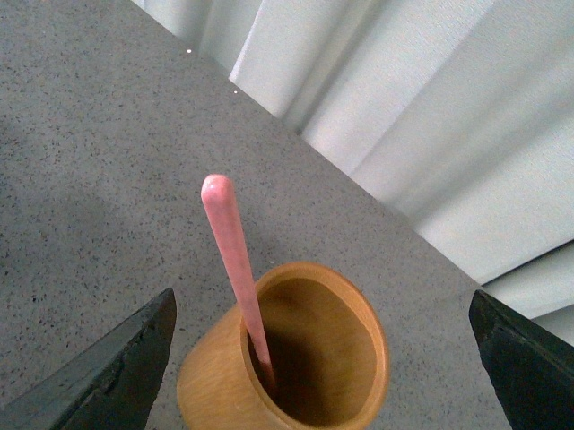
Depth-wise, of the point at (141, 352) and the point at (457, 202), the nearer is the point at (141, 352).
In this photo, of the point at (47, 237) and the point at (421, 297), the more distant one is the point at (421, 297).
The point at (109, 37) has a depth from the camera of 40.2 centimetres.
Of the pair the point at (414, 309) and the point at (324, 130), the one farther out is the point at (324, 130).
